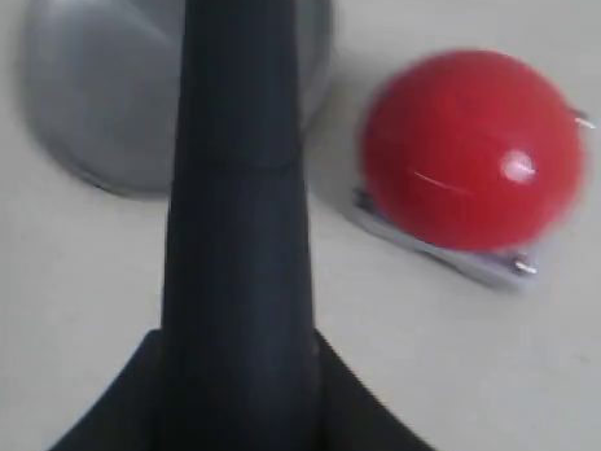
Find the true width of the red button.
0.091 m.

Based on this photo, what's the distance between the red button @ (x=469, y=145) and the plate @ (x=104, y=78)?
0.241 m.

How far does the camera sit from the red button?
0.253 m.

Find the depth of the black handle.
0.091 m.

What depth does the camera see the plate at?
0.410 m.

